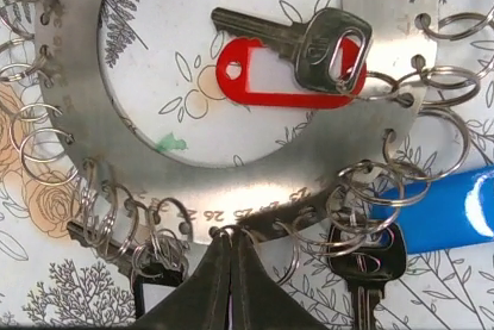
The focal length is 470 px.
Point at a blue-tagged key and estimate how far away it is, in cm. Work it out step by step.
Location: (467, 209)
Opposite edges: (465, 172), (480, 242)
Apparent size = √((480 − 465)² + (242 − 172)²) = 72 px
True size ≈ 2.1 cm
Distance = focal length × true size ÷ apparent size = 470 × 2.1 ÷ 72 = 13.7 cm
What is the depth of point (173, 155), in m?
0.167
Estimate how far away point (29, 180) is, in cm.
18.8
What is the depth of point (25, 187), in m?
0.189
